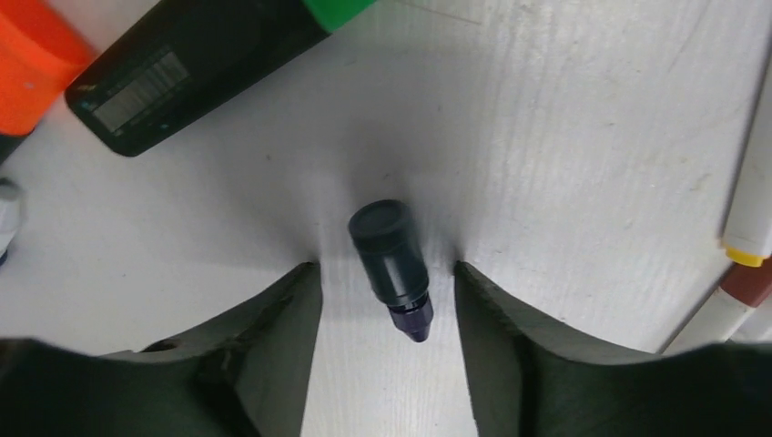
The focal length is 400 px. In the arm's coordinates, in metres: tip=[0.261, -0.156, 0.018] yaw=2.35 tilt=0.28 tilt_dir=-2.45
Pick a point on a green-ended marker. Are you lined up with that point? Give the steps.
Green-ended marker: at (202, 47)
Going straight down, the gripper lands at: (387, 271)
Gap right in the image ≈ -0.043 m
Gap up in the image ≈ 0.082 m
Image right, in the arm's axes = (cos(yaw), sin(yaw)) = (cos(2.35), sin(2.35)) = (-0.703, 0.711)
Image up, in the arm's axes = (-sin(yaw), cos(yaw)) = (-0.711, -0.703)
Move = gap right × image right + gap up × image up = -0.043 × (-0.703, 0.711) + 0.082 × (-0.711, -0.703) = (-0.028, -0.088) m
Goal = tip + move = (0.261, -0.156) + (-0.028, -0.088) = (0.233, -0.244) m
Length of the move = √((-0.028)² + (-0.088)²) = 0.092 m
Lined up (within 0.02 m)? 0.092 ≥ 0.02, so no
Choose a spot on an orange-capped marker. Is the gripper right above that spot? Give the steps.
Orange-capped marker: at (46, 54)
Going straight down, the gripper lands at: (387, 271)
Gap right in the image ≈ -0.083 m
Gap up in the image ≈ 0.079 m
Image right, in the arm's axes = (cos(yaw), sin(yaw)) = (cos(2.35), sin(2.35)) = (-0.703, 0.711)
Image up, in the arm's axes = (-sin(yaw), cos(yaw)) = (-0.711, -0.703)
Move = gap right × image right + gap up × image up = -0.083 × (-0.703, 0.711) + 0.079 × (-0.711, -0.703) = (0.002, -0.115) m
Goal = tip + move = (0.261, -0.156) + (0.002, -0.115) = (0.263, -0.271) m
Length of the move = √(0.002² + (-0.115)²) = 0.115 m
Lined up (within 0.02 m)? 0.115 ≥ 0.02, so no
